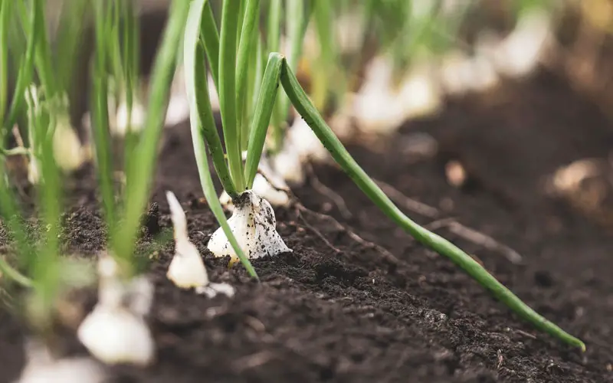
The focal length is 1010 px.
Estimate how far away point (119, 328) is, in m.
0.33
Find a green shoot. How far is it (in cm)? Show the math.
Location: (408, 222)
Edges: (270, 59), (585, 348)
Size in the image = √((585 − 270)² + (348 − 59)²) = 427 px
Actual size ≈ 17.0 cm
Depth = focal length × actual size ÷ size in the image = 1010 × 17.0 ÷ 427 = 40.2 cm
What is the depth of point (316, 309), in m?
0.38
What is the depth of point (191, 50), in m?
0.37
